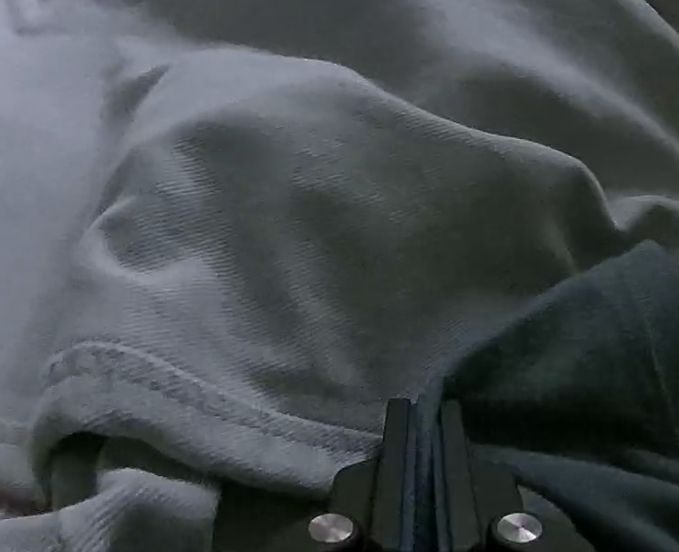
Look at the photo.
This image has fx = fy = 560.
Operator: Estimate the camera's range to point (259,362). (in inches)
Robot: Approximately 4.6in
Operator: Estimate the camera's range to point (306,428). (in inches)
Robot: Approximately 4.6in
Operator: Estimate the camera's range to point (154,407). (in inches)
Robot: Approximately 4.1in
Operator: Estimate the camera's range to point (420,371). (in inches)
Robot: Approximately 5.2in
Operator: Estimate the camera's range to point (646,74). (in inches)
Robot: Approximately 8.0in
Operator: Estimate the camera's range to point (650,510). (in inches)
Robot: Approximately 4.4in
